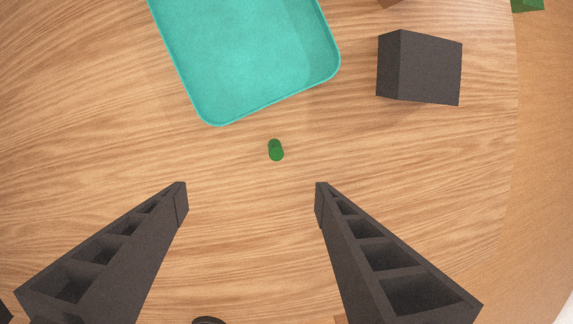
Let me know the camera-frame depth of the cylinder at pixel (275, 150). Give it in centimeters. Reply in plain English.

The camera sees the cylinder at pixel (275, 150) at a depth of 37.5 cm.

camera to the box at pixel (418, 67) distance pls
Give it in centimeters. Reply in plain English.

Relative to the camera, the box at pixel (418, 67) sits at a depth of 33.4 cm.

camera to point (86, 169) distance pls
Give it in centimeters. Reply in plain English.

Point (86, 169) appears at a camera distance of 40.5 cm.

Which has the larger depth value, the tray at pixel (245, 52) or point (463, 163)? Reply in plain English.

Looking at the tray at pixel (245, 52) and point (463, 163), the one further back is point (463, 163).

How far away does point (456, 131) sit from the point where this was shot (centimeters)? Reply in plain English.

In this image, the depth of point (456, 131) is roughly 45.3 cm.

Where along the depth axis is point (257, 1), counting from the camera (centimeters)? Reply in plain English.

The depth at point (257, 1) is 35.5 cm.

